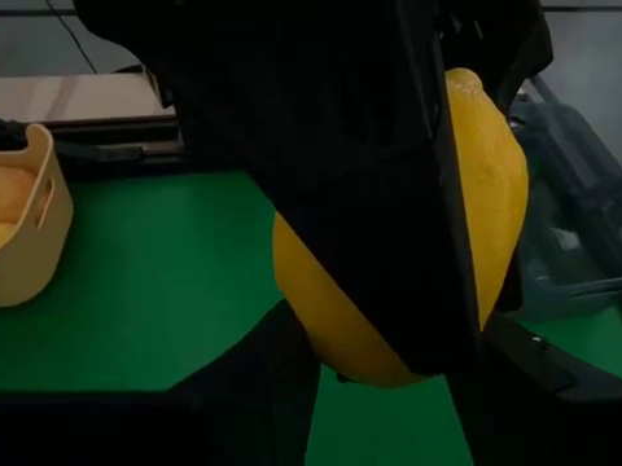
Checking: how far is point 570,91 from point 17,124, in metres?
~2.241 metres

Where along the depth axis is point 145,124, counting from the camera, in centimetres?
Looks like 46.4 centimetres.

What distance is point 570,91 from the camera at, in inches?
I'd say 76.4 inches.

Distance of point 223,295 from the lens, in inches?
Roughly 14.1 inches from the viewpoint.

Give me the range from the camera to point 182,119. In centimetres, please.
Around 42.7 centimetres.

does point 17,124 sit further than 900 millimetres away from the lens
No.

